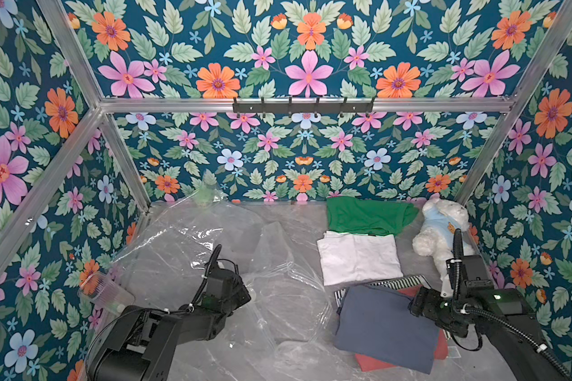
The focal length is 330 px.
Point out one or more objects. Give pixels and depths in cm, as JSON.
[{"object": "green t-shirt", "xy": [352, 214], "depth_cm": 117.6}]
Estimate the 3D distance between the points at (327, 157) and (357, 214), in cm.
22.8
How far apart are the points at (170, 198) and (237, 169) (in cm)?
30.7
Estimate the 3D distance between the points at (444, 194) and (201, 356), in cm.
101.7
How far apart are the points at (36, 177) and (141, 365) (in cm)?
54.7
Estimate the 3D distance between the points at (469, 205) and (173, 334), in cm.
114.2
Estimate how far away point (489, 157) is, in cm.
108.2
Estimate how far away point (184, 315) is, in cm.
60.2
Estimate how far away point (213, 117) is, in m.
1.00
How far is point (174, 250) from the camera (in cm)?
103.8
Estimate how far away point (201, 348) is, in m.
0.89
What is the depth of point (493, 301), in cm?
53.4
